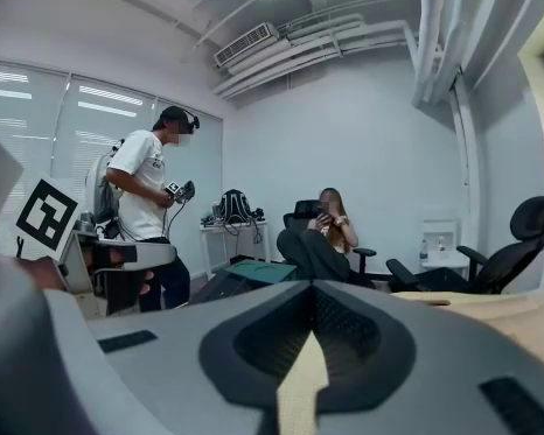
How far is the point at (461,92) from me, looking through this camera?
63.6 cm.

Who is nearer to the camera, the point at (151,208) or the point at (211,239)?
The point at (151,208).

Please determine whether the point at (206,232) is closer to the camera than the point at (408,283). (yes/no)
No.

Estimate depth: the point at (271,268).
63.9 cm.

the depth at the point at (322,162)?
188.6 cm.

